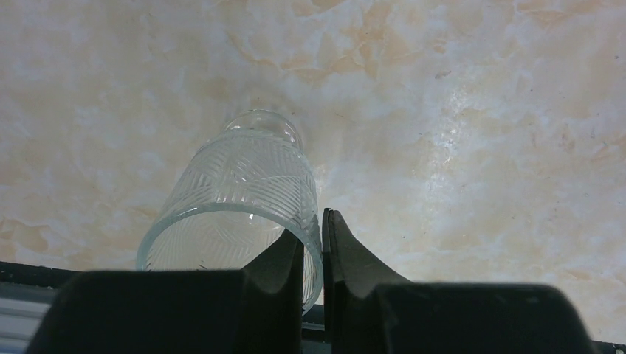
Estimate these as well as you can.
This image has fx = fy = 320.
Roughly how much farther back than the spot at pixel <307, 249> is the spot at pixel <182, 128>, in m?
roughly 0.109 m
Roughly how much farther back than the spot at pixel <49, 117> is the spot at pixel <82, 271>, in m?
roughly 0.050 m
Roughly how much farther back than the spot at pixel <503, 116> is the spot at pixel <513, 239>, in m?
roughly 0.034 m
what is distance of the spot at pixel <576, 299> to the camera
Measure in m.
roughly 0.267 m
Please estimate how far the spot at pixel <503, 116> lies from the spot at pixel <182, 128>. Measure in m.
roughly 0.221 m
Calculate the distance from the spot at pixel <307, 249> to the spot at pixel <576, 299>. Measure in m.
roughly 0.280 m
